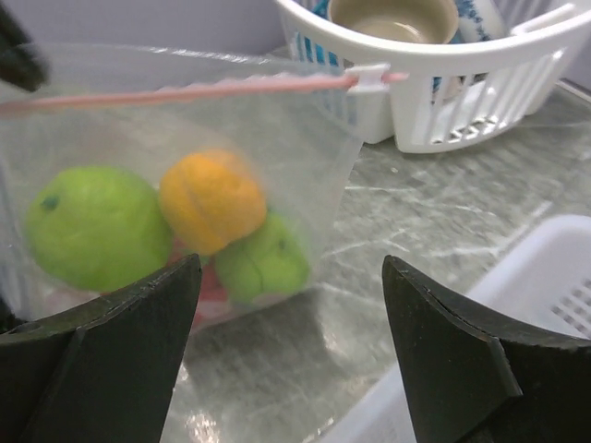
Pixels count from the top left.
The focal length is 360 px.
[request] What's the remaining forward stroke to the white rectangular basket at pixel (538, 286) in meters? Digits only.
[reply] 0.070
[request] How should I move, left or right, to get my gripper in line with the white rectangular basket at pixel (538, 286)?
[reply] right
